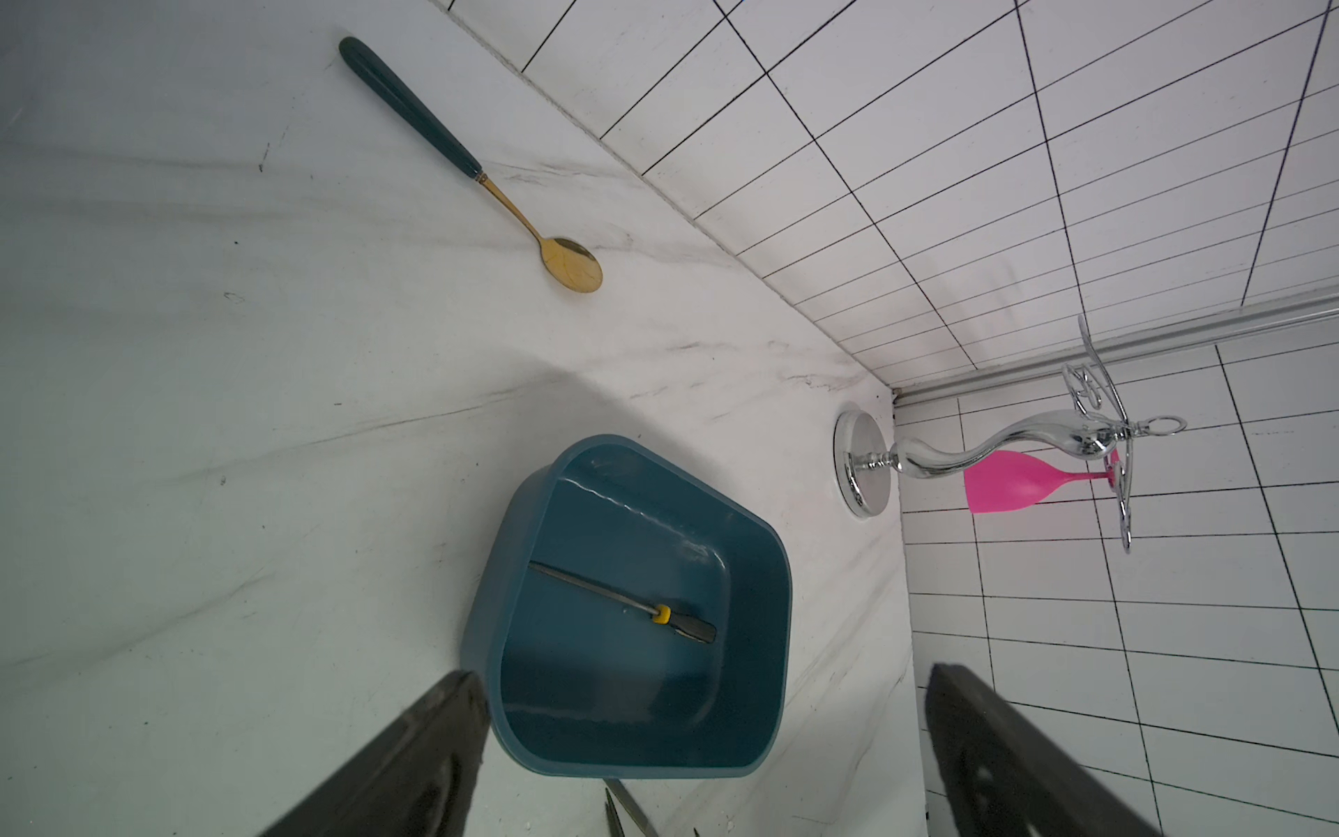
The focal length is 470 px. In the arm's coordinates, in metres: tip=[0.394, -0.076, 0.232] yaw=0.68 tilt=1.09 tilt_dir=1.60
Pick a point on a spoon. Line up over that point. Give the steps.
Spoon: pixel (569, 259)
Going straight down, the gripper lands at: (354, 628)
Error right in the picture ≈ 0.092 m
Error up in the picture ≈ 0.238 m
Picture right, in the arm's axes = (cos(yaw), sin(yaw)) = (cos(0.68), sin(0.68)) = (0.778, 0.629)
Picture up, in the arm's axes = (-sin(yaw), cos(yaw)) = (-0.629, 0.778)
Move = error right × picture right + error up × picture up = 0.092 × (0.778, 0.629) + 0.238 × (-0.629, 0.778) = (-0.078, 0.243) m
Goal = tip + move = (0.394, -0.076) + (-0.078, 0.243) = (0.316, 0.167) m
Distance to move = √((-0.078)² + 0.243²) = 0.255 m
Lined up before moving (within 0.02 m)? 0.255 ≥ 0.02, so no
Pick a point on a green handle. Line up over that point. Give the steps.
Green handle: pixel (356, 54)
Going straight down, the gripper lands at: (354, 628)
Error right in the picture ≈ -0.056 m
Error up in the picture ≈ 0.290 m
Picture right, in the arm's axes = (cos(yaw), sin(yaw)) = (cos(0.68), sin(0.68)) = (0.778, 0.629)
Picture up, in the arm's axes = (-sin(yaw), cos(yaw)) = (-0.629, 0.778)
Move = error right × picture right + error up × picture up = -0.056 × (0.778, 0.629) + 0.290 × (-0.629, 0.778) = (-0.226, 0.190) m
Goal = tip + move = (0.394, -0.076) + (-0.226, 0.190) = (0.168, 0.114) m
Distance to move = √((-0.226)² + 0.190²) = 0.295 m
Lined up before moving (within 0.02 m)? 0.295 ≥ 0.02, so no
